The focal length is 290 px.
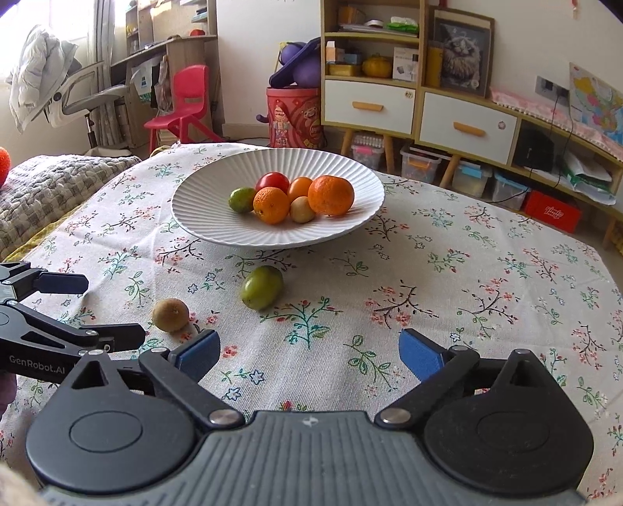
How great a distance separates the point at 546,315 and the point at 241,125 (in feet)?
5.600

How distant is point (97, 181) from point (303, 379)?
47.6cm

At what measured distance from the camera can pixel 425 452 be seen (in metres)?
0.044

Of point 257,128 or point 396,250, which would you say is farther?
point 257,128

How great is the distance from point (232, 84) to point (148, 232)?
5.043 ft

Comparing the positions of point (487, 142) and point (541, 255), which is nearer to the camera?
point (541, 255)

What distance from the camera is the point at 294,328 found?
19.3 cm

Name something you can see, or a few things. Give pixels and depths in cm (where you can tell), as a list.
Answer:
- brown kiwi (170, 314): 18.1 cm
- red bin (296, 117): 112.6 cm
- quilted blanket (51, 183)
- red chair (187, 105): 125.9 cm
- green fruit (262, 287): 19.9 cm
- white ribbed plate (203, 218): 25.0 cm

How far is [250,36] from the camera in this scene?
1.169 metres

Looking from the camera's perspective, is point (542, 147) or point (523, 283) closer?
point (523, 283)

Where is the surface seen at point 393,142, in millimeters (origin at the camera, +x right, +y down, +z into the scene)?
(342, -499, 1071)

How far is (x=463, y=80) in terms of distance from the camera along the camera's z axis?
0.904m

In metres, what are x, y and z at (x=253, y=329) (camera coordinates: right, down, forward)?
(-0.039, 0.044, 0.196)

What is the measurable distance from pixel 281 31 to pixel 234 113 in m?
0.589

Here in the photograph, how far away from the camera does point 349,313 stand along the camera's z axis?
8.02 inches

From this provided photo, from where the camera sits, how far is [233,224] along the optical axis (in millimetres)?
268

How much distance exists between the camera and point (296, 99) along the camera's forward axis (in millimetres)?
1071

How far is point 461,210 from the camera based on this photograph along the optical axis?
33.1 cm
